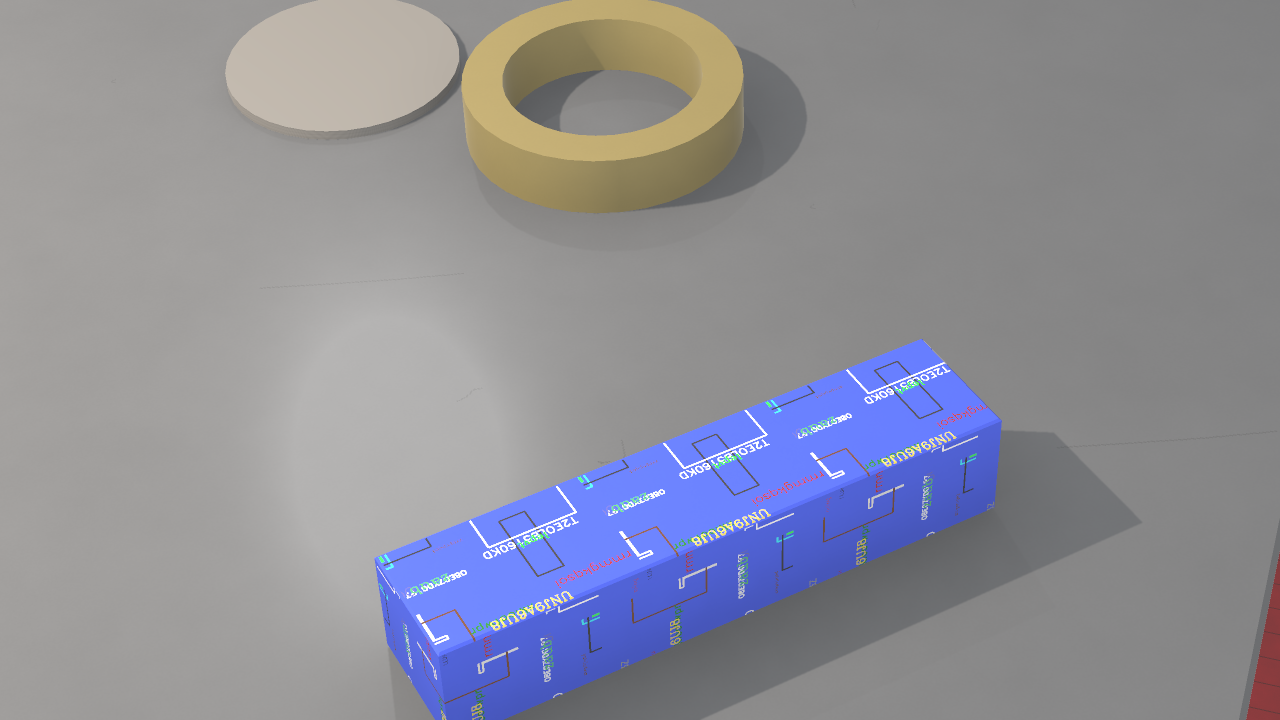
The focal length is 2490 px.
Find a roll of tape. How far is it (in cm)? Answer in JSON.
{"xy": [603, 159], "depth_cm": 90.2}
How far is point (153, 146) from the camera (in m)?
0.958
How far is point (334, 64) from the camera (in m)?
0.988
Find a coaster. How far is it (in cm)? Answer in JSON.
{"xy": [342, 68], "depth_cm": 98.5}
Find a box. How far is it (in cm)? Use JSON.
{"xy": [687, 535], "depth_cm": 73.8}
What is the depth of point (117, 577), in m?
0.787
